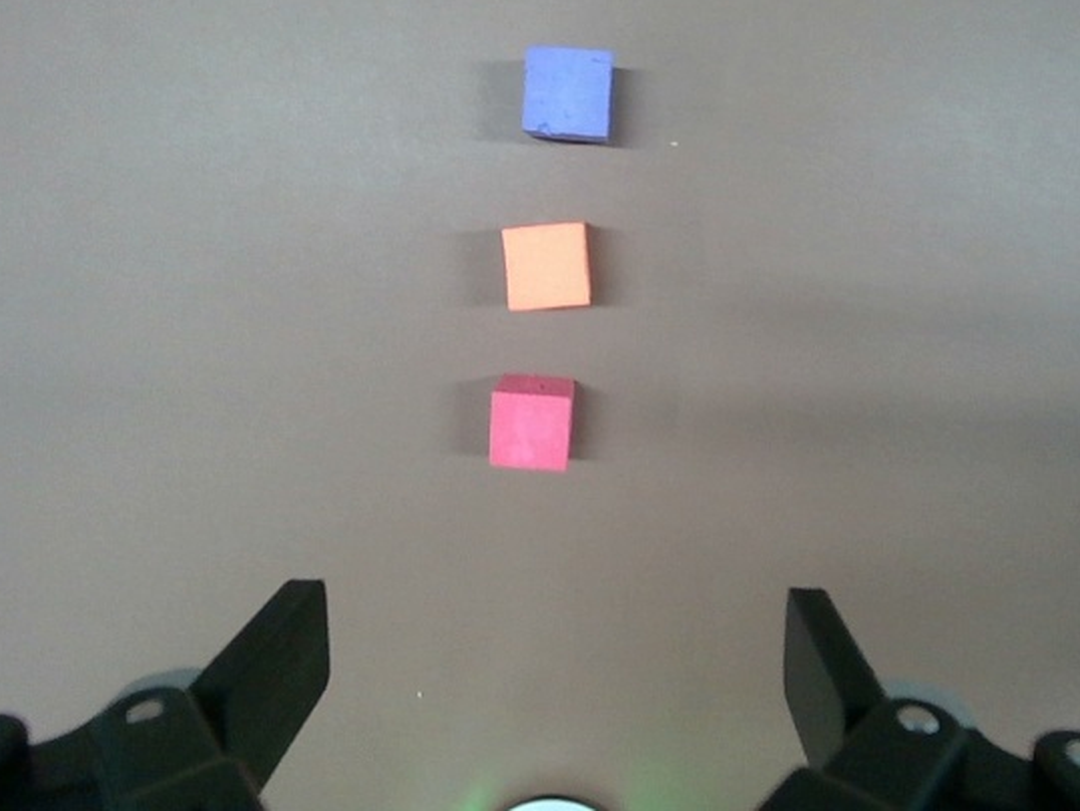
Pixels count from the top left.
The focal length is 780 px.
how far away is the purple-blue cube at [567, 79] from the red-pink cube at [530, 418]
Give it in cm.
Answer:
Approximately 25.1cm.
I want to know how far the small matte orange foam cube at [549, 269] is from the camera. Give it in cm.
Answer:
56.0cm from the camera.
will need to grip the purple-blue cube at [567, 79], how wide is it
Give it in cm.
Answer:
6.0cm, roughly.
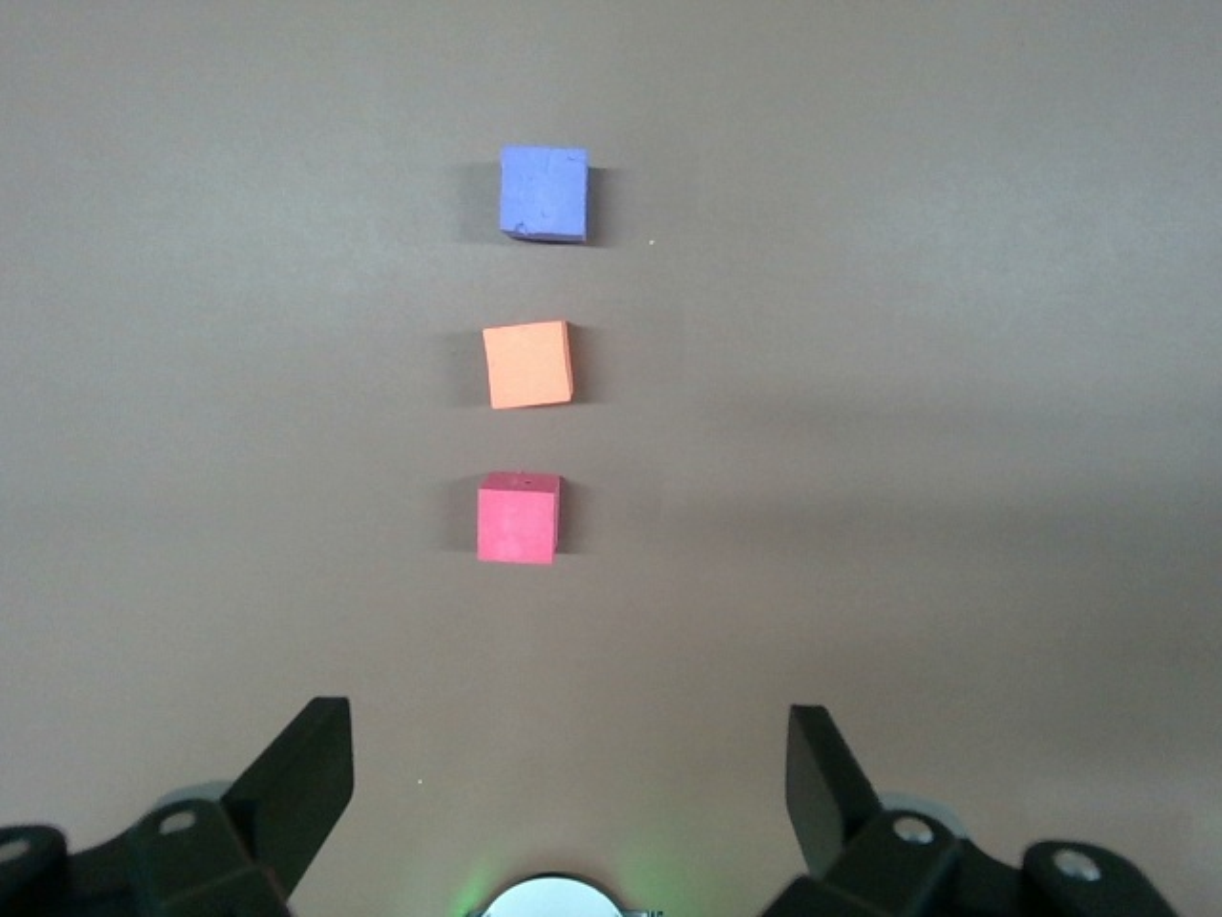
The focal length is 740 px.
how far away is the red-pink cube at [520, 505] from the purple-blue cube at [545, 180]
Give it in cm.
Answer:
Approximately 24.2cm.
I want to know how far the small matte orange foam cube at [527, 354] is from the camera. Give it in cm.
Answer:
54.2cm from the camera.
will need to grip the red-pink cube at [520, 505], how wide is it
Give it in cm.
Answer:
6.3cm, roughly.
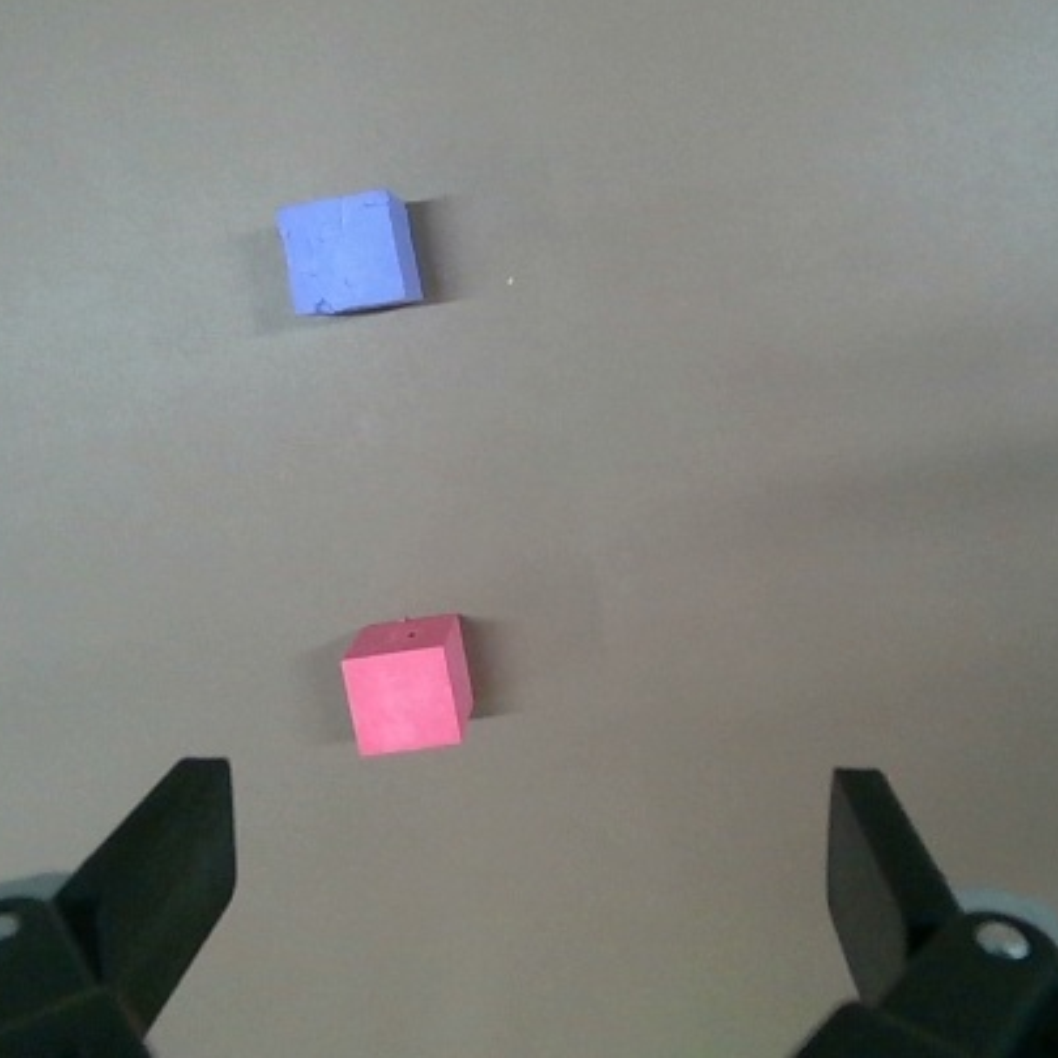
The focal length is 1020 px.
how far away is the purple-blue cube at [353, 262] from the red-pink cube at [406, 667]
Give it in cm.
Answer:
Approximately 22.8cm.
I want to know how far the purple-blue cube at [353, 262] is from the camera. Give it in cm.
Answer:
54.5cm from the camera.
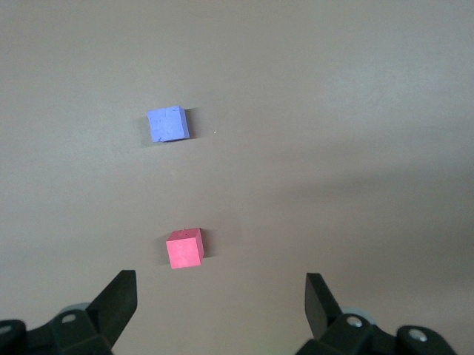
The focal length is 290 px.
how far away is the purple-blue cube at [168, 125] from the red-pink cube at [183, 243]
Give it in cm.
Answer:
Approximately 23.1cm.
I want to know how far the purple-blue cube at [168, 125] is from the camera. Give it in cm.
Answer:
53.3cm from the camera.
